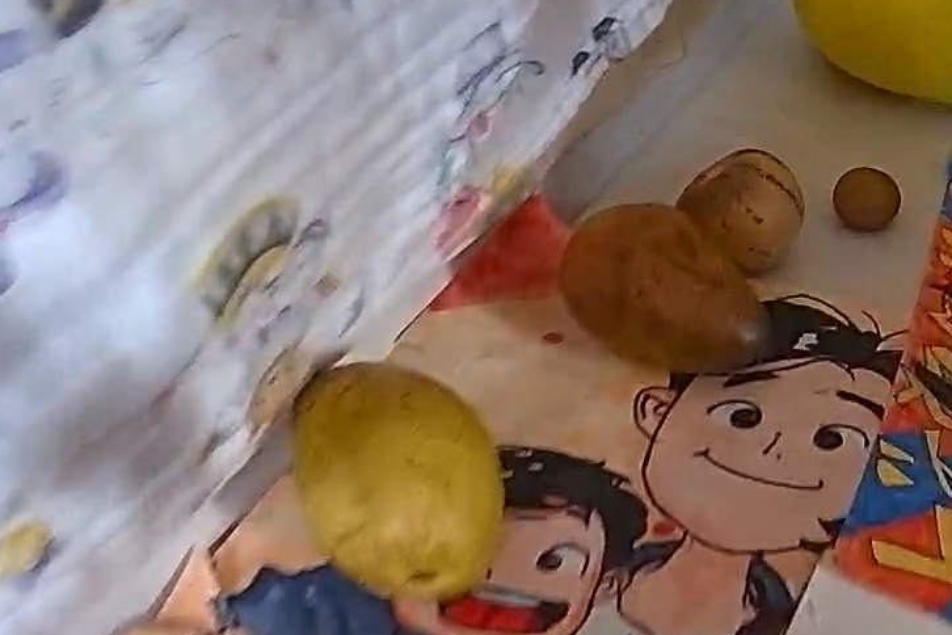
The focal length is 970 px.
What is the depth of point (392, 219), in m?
0.262
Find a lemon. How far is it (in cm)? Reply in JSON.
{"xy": [399, 476], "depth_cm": 23.5}
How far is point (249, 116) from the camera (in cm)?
19.4
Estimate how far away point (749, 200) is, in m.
0.319
